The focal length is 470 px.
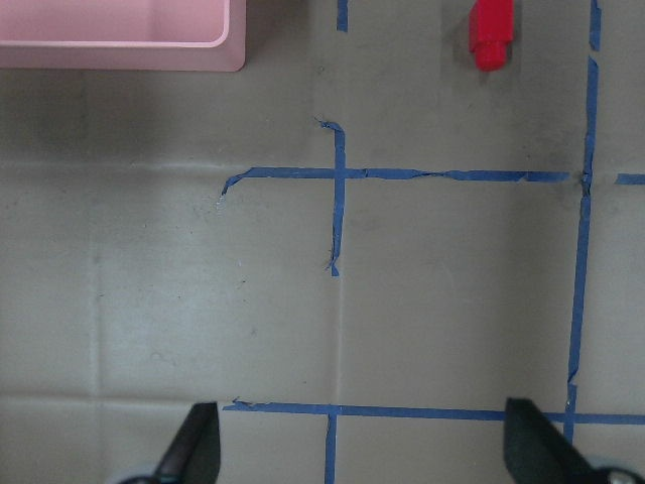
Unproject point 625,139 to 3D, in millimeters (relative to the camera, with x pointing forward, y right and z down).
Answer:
(448, 288, -98)

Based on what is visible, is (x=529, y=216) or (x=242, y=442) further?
(x=242, y=442)

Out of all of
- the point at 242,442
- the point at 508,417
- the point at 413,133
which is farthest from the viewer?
the point at 242,442

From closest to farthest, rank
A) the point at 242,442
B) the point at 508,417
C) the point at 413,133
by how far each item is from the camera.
1. the point at 508,417
2. the point at 413,133
3. the point at 242,442

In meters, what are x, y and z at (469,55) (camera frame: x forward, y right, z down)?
(0.447, 0.138, -0.178)

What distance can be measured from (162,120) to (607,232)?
0.45 m

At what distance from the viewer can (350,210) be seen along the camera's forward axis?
46.5cm

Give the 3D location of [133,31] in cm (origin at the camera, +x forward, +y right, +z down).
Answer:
(45.6, -18.6, -20.5)

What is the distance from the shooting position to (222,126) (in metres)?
0.46

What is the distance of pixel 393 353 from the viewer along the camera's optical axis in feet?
1.56

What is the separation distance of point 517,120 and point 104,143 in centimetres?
40.7

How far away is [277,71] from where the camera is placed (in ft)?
1.50

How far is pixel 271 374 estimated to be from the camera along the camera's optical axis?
484 millimetres

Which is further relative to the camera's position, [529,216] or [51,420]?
[51,420]

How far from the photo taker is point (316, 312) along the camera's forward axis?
476 millimetres

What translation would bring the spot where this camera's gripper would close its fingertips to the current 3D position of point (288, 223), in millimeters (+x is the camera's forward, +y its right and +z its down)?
(309, -48, -76)

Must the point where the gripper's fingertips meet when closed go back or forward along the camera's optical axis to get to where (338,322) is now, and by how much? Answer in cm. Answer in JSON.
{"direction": "forward", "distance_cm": 31.6}

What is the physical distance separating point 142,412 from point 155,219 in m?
0.20

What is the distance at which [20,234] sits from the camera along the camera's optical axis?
18.92 inches

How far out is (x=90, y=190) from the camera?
47.4 cm

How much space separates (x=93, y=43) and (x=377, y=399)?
0.41 metres

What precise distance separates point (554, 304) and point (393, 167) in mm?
210

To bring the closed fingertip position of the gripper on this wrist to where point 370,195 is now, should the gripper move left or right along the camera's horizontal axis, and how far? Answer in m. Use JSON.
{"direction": "right", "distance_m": 0.033}

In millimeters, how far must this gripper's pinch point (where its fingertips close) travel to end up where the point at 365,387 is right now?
335

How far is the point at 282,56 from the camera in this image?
1.490ft

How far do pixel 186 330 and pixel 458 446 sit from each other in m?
0.30

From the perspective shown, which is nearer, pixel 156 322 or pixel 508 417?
pixel 508 417
